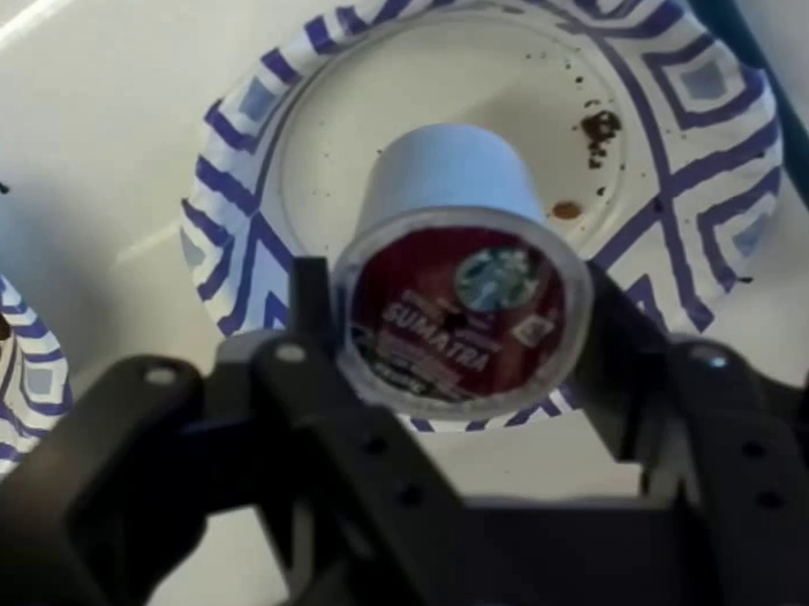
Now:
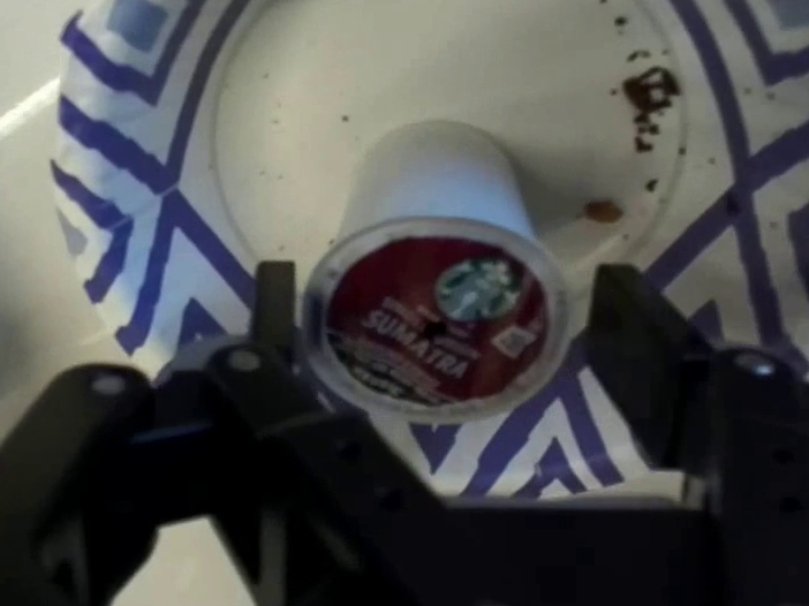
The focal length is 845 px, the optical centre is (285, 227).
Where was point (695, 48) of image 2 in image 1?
[633, 102]
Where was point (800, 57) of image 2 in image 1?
[703, 115]
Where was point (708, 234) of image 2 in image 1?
[641, 226]
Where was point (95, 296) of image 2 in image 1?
[205, 295]
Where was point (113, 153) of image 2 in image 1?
[228, 193]
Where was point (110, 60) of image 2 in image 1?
[237, 131]
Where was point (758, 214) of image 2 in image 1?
[676, 214]
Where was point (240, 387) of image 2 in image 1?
on the gripper
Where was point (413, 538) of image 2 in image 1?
on the gripper
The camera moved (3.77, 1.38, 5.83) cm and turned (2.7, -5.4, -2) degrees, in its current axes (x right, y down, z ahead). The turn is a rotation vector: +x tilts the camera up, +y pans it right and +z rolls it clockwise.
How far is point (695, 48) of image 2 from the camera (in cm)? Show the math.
In image 1: (633, 102)
Lens distortion: small
With the camera's turn undone = (633, 102) rotated by (-2.7, 5.4, 2) degrees = (732, 152)
Shift in y = 152 - 48 = 104 px
Pixels from centre = 152 - 227 = -75 px
Depth = (focal length · move down - pixels from centre · move ahead) / shift = (845 · 1.38 - (-75) · 5.83) / 104 = (1166.1 - (-437.25)) / 104 = 1603.35 / 104 = 15.4 cm
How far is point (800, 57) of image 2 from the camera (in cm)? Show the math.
In image 1: (703, 115)
Lens distortion: small
With the camera's turn undone = (703, 115) rotated by (-2.7, 5.4, 2) degrees = (808, 167)
Shift in y = 167 - 57 = 110 px
Pixels from centre = 167 - 227 = -60 px
Depth = (focal length · move down - pixels from centre · move ahead) / shift = (845 · 1.38 - (-60) · 5.83) / 110 = (1166.1 - (-349.8)) / 110 = 1515.9 / 110 = 13.8 cm
